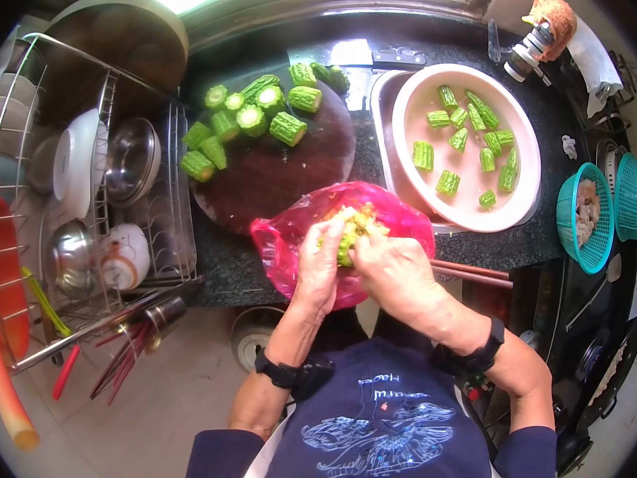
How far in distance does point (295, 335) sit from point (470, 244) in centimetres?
36.5

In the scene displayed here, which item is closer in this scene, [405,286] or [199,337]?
[405,286]

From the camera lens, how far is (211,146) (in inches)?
14.70

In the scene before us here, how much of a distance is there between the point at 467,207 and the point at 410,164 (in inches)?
6.71

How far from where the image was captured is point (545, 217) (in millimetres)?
380

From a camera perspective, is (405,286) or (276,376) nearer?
(405,286)

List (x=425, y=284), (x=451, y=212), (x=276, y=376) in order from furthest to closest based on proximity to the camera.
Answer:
(x=451, y=212) → (x=276, y=376) → (x=425, y=284)

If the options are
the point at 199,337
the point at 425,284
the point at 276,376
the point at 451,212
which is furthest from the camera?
the point at 199,337

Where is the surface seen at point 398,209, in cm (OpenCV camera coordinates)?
(12.0, -4.5, 35.6)

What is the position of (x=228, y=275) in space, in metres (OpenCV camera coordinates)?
(-0.178, 0.070, 0.462)

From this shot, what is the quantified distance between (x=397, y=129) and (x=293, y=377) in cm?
43.6

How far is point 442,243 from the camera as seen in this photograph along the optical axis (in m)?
0.42

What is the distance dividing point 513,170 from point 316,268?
0.51 m

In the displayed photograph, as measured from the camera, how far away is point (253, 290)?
0.46 m

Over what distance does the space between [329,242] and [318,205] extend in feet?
0.33

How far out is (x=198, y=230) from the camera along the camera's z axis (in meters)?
0.47

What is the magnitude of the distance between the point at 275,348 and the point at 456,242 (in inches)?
14.47

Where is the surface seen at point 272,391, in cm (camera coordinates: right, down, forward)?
(-6.1, 20.2, 27.6)

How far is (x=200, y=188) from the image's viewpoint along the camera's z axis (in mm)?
414

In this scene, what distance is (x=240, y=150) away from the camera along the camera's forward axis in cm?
39.8

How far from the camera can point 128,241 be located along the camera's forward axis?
14.48 inches

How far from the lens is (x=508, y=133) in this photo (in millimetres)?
407
